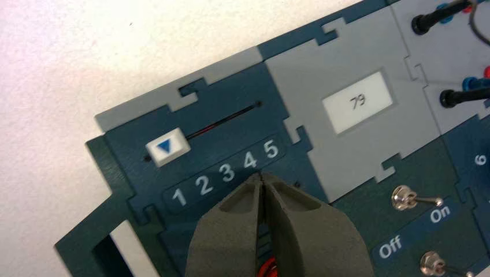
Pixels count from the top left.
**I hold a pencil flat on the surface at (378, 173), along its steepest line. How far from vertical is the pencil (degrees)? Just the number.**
90

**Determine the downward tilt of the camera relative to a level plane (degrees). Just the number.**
78

